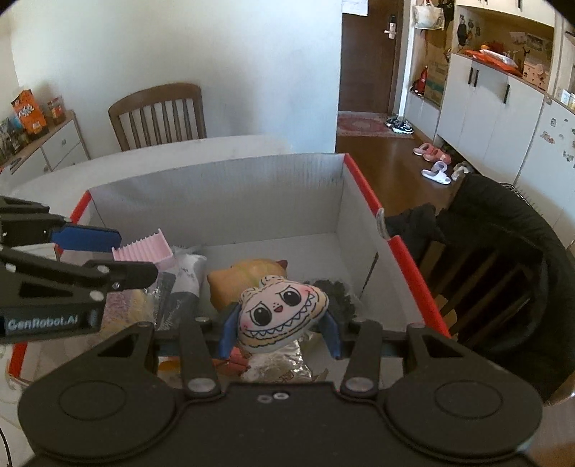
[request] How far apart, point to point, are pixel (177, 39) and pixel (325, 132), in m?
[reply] About 0.818 meters
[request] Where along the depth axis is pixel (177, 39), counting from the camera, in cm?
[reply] About 79.6 centimeters
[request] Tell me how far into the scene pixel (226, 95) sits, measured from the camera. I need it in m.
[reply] About 1.024 meters
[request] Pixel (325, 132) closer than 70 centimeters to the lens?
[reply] No
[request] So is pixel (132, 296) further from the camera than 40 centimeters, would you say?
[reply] No
